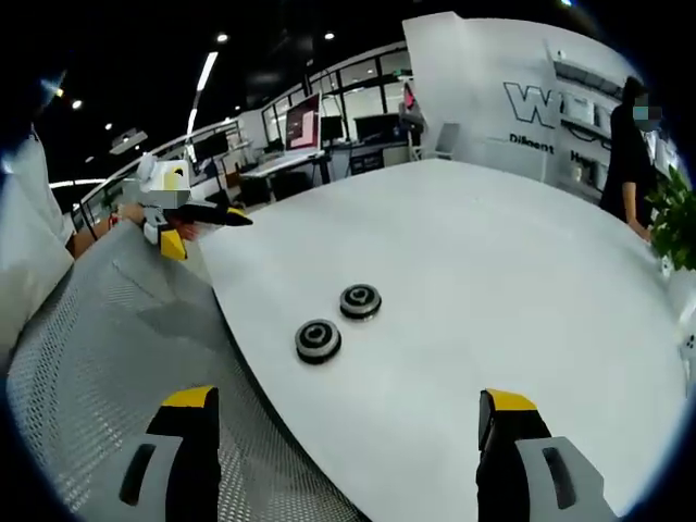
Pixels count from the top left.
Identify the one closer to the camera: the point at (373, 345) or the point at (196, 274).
The point at (373, 345).
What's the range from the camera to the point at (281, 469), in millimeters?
118 millimetres.
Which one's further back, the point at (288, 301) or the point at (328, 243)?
The point at (328, 243).
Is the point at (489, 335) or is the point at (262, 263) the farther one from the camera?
The point at (262, 263).
